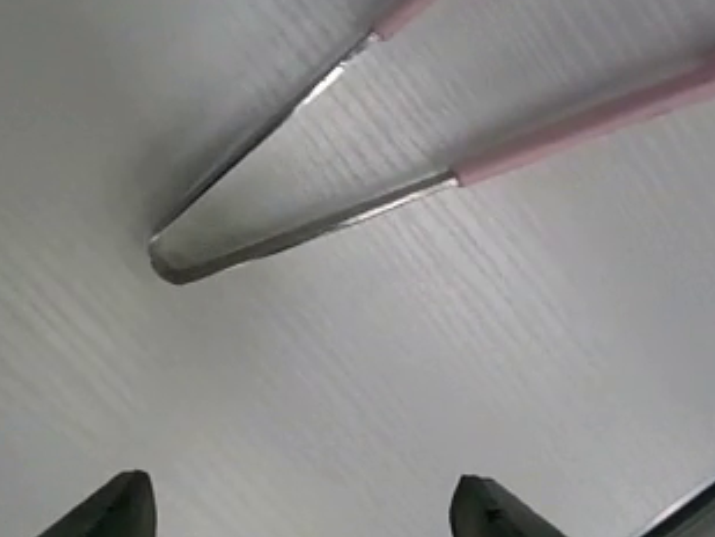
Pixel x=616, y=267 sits 0.28 metres from the camera.
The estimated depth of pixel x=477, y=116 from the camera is 0.26 metres.
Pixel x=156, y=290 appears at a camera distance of 0.26 metres.
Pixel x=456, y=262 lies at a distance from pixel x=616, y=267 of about 0.05 metres.
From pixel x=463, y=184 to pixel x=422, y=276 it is 0.03 metres.
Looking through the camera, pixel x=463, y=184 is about 0.26 metres away.
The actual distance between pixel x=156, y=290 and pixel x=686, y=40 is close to 0.17 metres.
